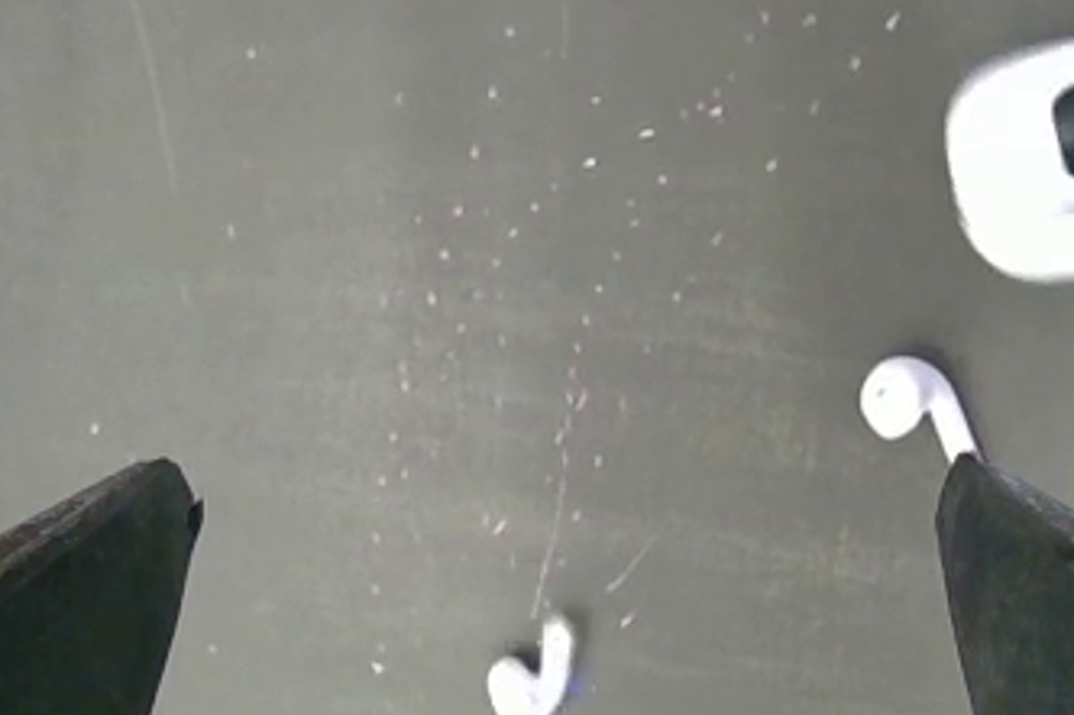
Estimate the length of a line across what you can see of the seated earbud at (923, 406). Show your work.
Real size: about 2.3 cm
Endpoints: (862, 385), (966, 421)
Size in pixels = sqrt((966 - 862)^2 + (421 - 385)^2) = 110 px
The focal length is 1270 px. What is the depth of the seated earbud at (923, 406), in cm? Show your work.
Depth = focal length * real size / size in pixels = 1270 * 2.3 / 110 = 26.6 cm
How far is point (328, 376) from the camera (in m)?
0.34
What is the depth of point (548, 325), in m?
0.31
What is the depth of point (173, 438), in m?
0.36
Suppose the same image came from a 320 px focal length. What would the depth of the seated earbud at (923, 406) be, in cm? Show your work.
Depth = focal length * real size / size in pixels = 320 * 2.3 / 110 = 6.7 cm
